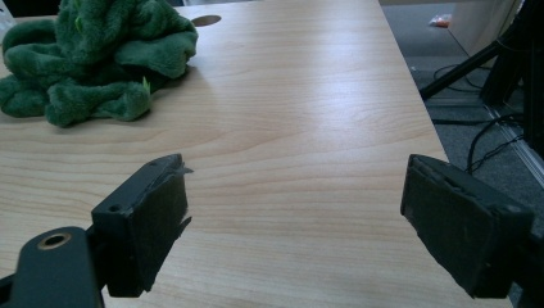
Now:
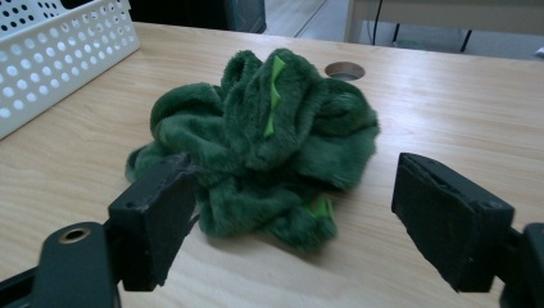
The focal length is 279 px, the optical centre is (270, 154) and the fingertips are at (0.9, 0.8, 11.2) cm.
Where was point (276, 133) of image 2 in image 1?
[82, 24]
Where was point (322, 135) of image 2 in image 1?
[144, 39]
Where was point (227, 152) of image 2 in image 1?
[63, 59]
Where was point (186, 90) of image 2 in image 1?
[29, 26]
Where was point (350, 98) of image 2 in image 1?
[153, 2]
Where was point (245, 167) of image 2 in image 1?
[74, 62]
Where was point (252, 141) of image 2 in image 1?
[76, 44]
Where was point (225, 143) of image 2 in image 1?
[61, 54]
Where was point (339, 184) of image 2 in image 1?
[154, 67]
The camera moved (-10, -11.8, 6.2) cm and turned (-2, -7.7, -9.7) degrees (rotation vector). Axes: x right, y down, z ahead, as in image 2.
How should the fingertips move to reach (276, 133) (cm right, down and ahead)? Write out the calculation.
Same point in image 1: (82, 24)
Lens distortion: small
With the camera's turn undone = (82, 24) rotated by (2, 7.7, 9.7) degrees = (153, -4)
Parallax in y = -4 - 133 = -137 px
Pixels from centre = -4 - 154 = -158 px
Depth = (focal length * move down - pixels from centre * move ahead) / parallax = (279 * (-11.8) - (-158) * 6.2) / (-137) = (-3292.2 - (-979.6)) / (-137) = -2312.6 / (-137) = 16.9 cm
Right of the camera = (x - centre x) * depth / focal length = (276 - 270) * 16.9 / 279 = 0.4 cm
Down from the camera = (y - centre y) * depth / focal length = (133 - 154) * 16.9 / 279 = -1.3 cm
From the fingertips = (right, down, depth) - fingertips = (0.4, -1.3, 16.9) - (0.9, 0.8, 11.2) = (-0.5, -2.1, 5.7) cm
Would closing now pinch that exact spot? no
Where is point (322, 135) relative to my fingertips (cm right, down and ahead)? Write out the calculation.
Same point in image 1: (144, 39)
Lens distortion: small
With the camera's turn undone = (144, 39) rotated by (2, 7.7, 9.7) degrees = (206, 17)
Parallax in y = 17 - 135 = -118 px
Pixels from centre = 17 - 154 = -137 px
Depth = (focal length * move down - pixels from centre * move ahead) / parallax = (279 * (-11.8) - (-137) * 6.2) / (-118) = (-3292.2 - (-849.4)) / (-118) = -2442.8 / (-118) = 20.7 cm
Right of the camera = (x - centre x) * depth / focal length = (322 - 270) * 20.7 / 279 = 3.9 cm
Down from the camera = (y - centre y) * depth / focal length = (135 - 154) * 20.7 / 279 = -1.4 cm
From the fingertips = (right, down, depth) - fingertips = (3.9, -1.4, 20.7) - (0.9, 0.8, 11.2) = (3.0, -2.2, 9.5) cm
Would closing now pinch that exact spot? no
